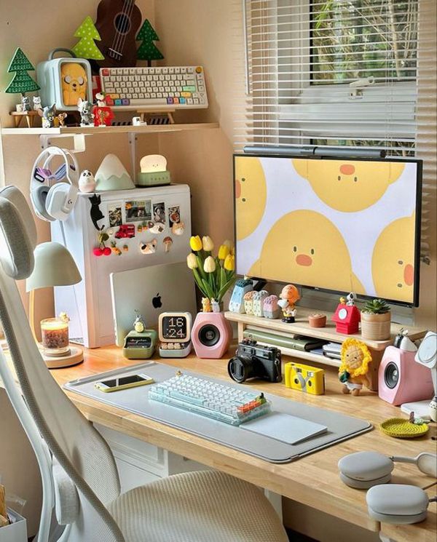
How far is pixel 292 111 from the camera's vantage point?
2562 millimetres

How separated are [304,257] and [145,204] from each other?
56cm

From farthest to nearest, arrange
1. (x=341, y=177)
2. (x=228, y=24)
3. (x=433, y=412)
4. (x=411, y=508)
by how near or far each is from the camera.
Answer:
(x=228, y=24) > (x=341, y=177) > (x=433, y=412) > (x=411, y=508)

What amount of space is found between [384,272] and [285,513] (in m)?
1.02

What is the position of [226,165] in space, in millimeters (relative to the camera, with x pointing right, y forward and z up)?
(25, 2727, 343)

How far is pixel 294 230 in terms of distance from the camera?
239cm

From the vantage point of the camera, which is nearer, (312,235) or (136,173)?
(312,235)

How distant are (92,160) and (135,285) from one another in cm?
47

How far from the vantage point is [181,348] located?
244cm

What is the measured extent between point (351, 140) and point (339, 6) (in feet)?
1.25

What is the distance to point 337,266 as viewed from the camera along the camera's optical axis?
2.30 m

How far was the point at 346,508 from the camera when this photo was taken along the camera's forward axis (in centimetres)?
151

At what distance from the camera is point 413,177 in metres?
2.07

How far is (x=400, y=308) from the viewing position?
233 cm

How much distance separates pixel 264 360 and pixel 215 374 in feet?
0.52

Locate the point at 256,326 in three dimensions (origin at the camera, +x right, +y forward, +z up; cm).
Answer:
(11, 241, -16)

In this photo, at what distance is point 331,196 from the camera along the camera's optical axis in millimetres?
2275

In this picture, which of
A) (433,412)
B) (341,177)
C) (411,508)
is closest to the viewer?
(411,508)

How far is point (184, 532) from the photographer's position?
71.9 inches

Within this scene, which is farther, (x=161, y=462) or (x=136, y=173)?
(x=136, y=173)

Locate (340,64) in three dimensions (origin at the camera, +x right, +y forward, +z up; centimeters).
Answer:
(35, 244, 60)

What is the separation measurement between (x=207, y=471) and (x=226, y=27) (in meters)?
1.39

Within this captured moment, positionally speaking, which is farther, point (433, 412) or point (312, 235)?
point (312, 235)
